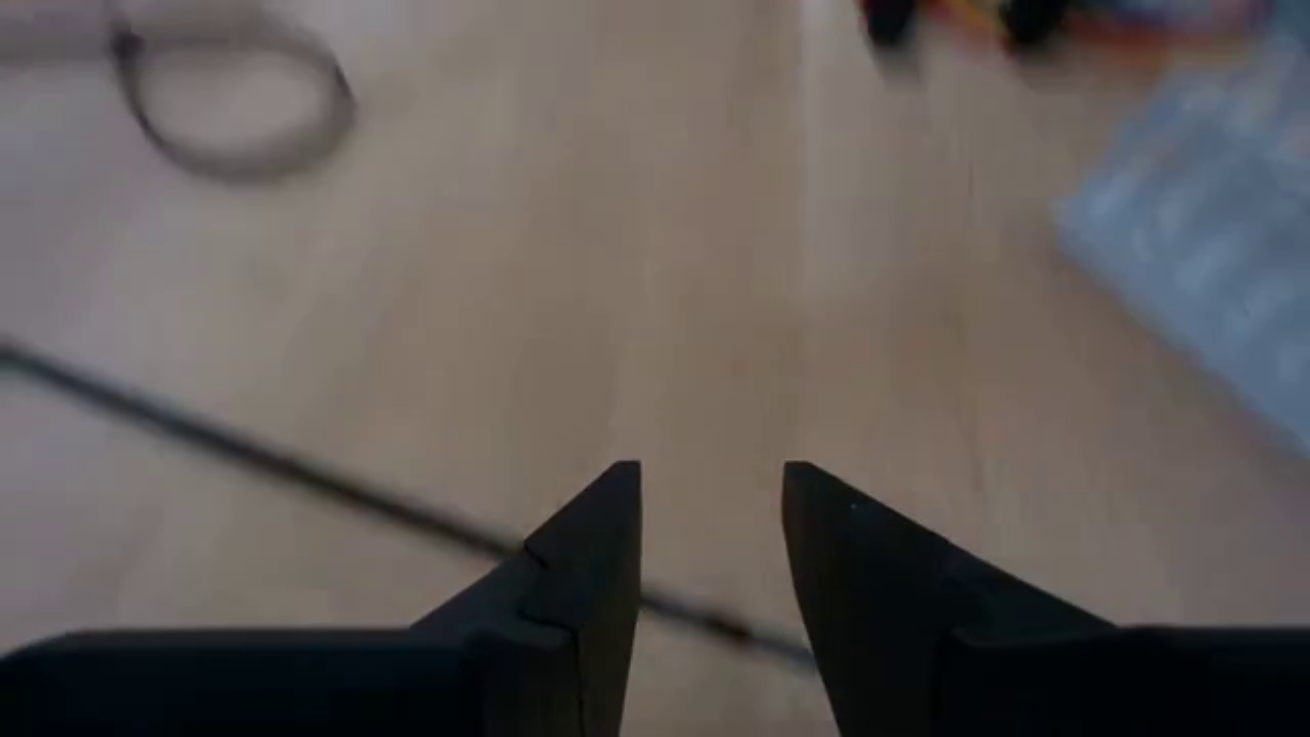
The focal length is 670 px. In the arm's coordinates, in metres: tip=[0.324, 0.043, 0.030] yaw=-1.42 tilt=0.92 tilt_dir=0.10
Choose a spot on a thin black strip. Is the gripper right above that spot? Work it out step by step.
Thin black strip: pixel (248, 461)
Where the gripper would land: (699, 548)
Error right in the image ~ -0.094 m
Error up in the image ~ 0.016 m
Image right, in the arm's axes = (cos(yaw), sin(yaw)) = (cos(-1.42), sin(-1.42)) = (0.150, -0.989)
Image up, in the arm's axes = (-sin(yaw), cos(yaw)) = (0.989, 0.150)
Move = error right * image right + error up * image up = -0.094 * (0.150, -0.989) + 0.016 * (0.989, 0.150) = (0.002, 0.095) m
New position = tip + move = (0.324, 0.043) + (0.002, 0.095) = (0.326, 0.138) m
Distance to move = sqrt(0.002**2 + 0.095**2) = 0.095 m
Lined up (within 0.02 m)? 0.095 >= 0.02, so no
